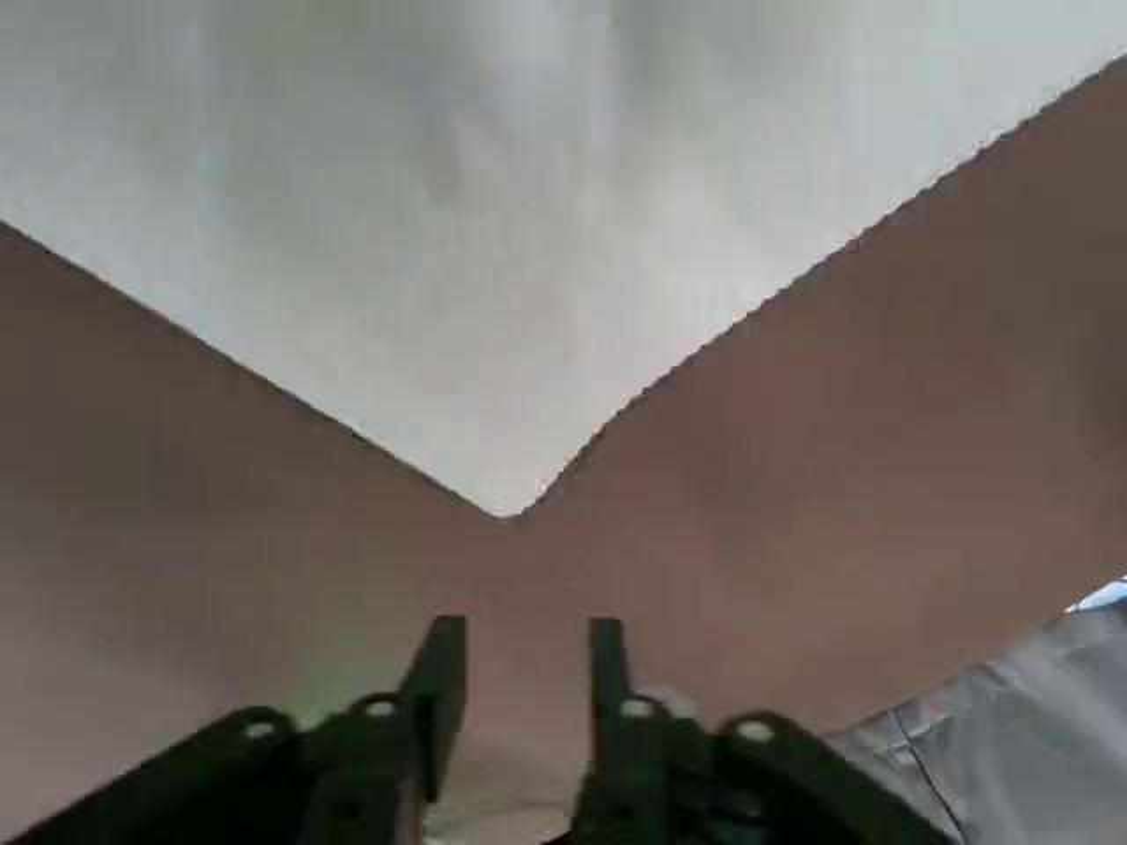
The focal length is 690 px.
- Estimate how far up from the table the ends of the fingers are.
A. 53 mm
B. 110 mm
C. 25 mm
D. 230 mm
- B. 110 mm
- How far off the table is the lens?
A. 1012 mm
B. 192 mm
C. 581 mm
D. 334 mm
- B. 192 mm
